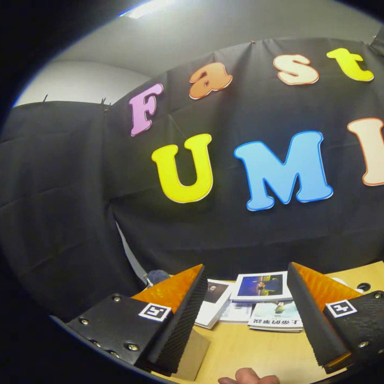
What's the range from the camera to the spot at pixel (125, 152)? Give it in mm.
992 millimetres
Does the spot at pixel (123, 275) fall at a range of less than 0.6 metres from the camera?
No
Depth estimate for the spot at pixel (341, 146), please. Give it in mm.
435 millimetres
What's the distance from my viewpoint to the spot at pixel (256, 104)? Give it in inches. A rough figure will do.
23 inches
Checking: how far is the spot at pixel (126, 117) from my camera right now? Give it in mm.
979 millimetres
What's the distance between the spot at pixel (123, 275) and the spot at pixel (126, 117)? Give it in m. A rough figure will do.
1.17 metres
